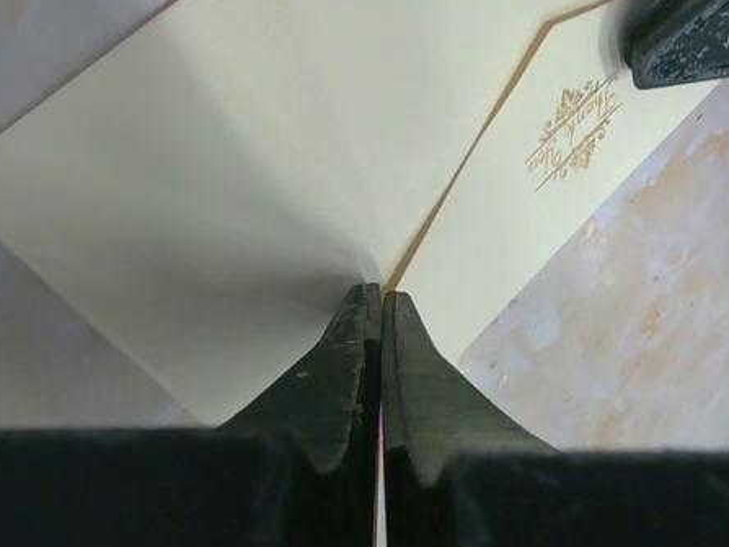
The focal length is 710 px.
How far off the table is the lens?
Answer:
11.5 cm.
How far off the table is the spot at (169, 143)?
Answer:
0.0 cm.
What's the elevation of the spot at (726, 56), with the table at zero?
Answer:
2.4 cm.
